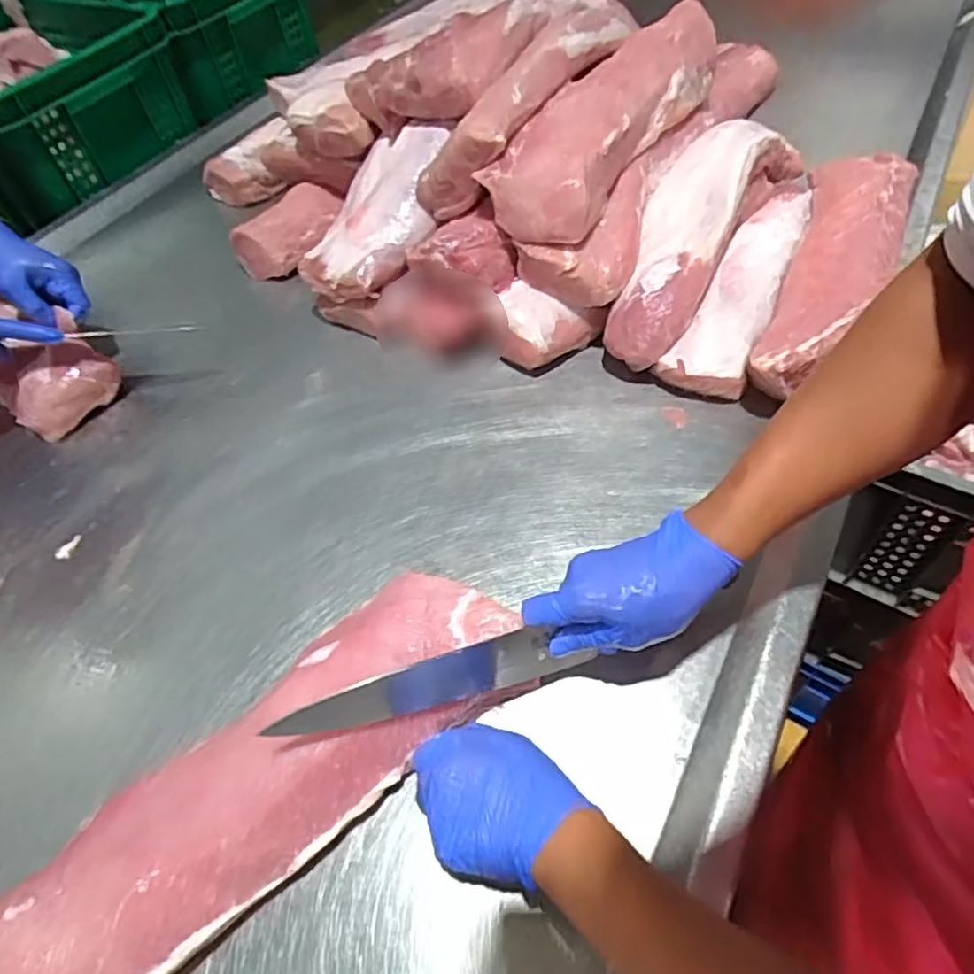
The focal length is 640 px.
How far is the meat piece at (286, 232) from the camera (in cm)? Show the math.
Edge pixels: (242, 268), (341, 197)
Actual size: about 17.2 cm
Size in the image = sqrt((341 - 242)^2 + (268 - 197)^2) = 122 px
Distance = focal length * actual size / size in the image = 640 * 17.2 / 122 = 90.2 cm
